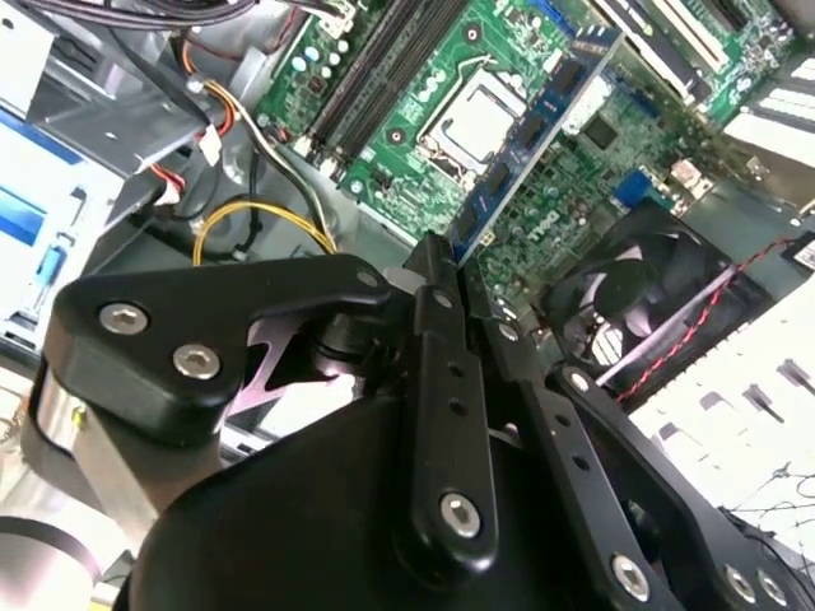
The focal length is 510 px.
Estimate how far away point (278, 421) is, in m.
0.259
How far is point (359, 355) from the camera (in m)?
0.111
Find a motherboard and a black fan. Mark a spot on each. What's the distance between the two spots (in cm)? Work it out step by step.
Motherboard: at (411, 98), depth ≈ 31.4 cm
Black fan: at (652, 264), depth ≈ 27.1 cm
Offset in the image plane ≈ 16.8 cm
Depth offset = 31.4 - 27.1 = 4.3 cm
Total distance = sqrt(offset in the image plane^2 + depth offset^2) = sqrt(16.8^2 + 4.3^2) = 17.3 cm
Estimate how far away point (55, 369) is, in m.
0.071
